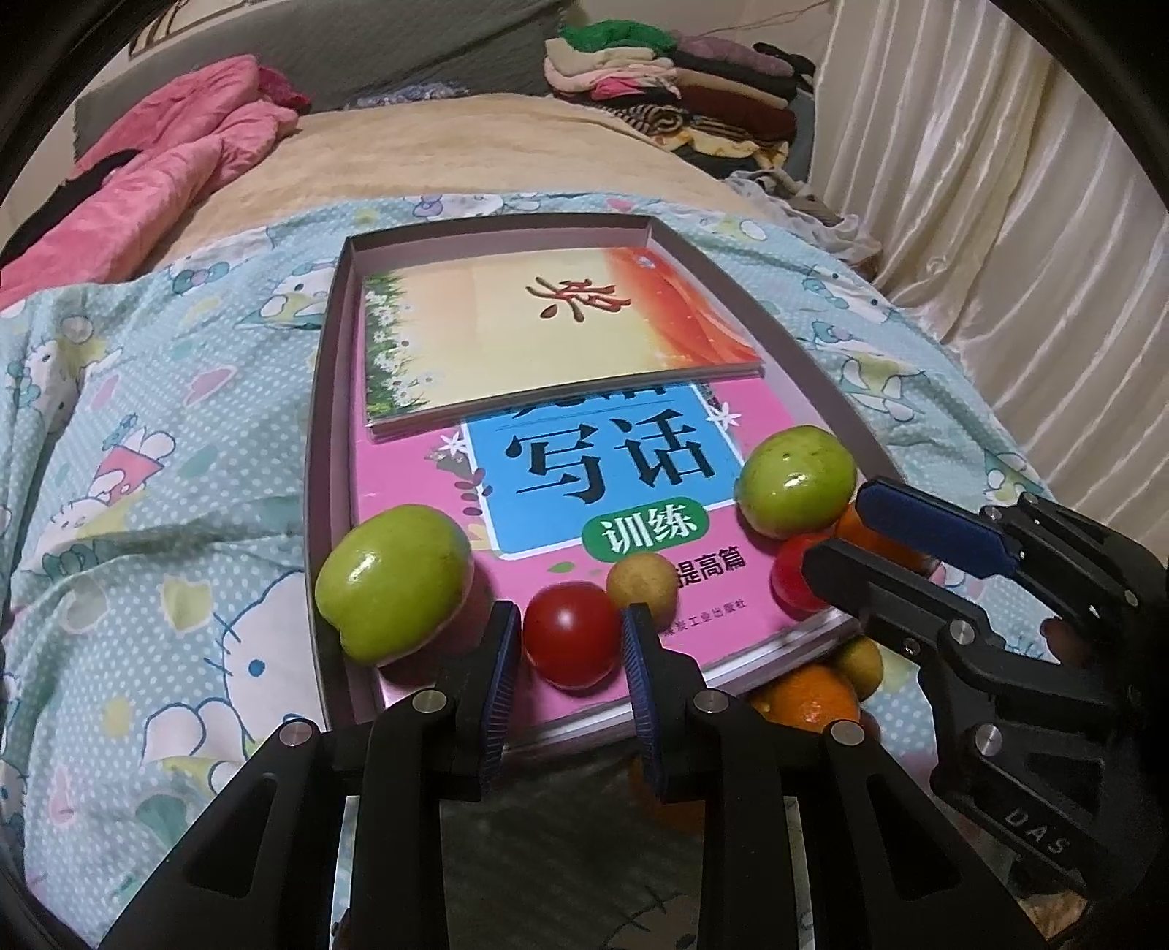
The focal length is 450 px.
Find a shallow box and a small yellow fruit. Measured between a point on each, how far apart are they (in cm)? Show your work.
Shallow box: at (325, 408), depth ≈ 15.6 cm
Small yellow fruit: at (644, 580), depth ≈ 13.2 cm
Gap in the image plane ≈ 13.3 cm
Depth gap = 15.6 − 13.2 = 2.4 cm
Distance = √(gap in the image plane² + depth gap²) = √(13.3² + 2.4²) = 13.5 cm
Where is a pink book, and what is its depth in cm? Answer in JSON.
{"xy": [410, 481], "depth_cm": 16.6}
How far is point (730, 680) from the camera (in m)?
0.113
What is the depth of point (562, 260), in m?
0.263
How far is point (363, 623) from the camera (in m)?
0.100
